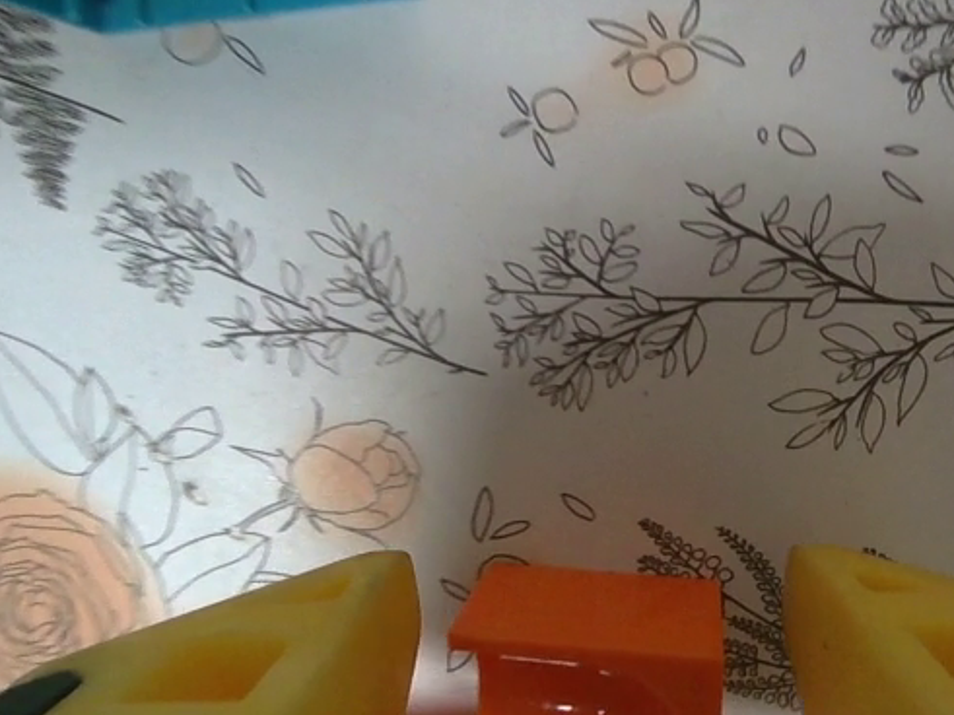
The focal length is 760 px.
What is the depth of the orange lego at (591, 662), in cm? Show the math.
Actual span ≈ 2.9 cm
Endpoints: (478, 662), (723, 662)
Span in the image = 723 - 478 = 245 px
Depth = focal length × actual span / span in the image = 760 × 2.9 / 245 = 9.0 cm
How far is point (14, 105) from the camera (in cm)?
10.9
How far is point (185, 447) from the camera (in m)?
0.110
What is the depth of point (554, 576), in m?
0.102
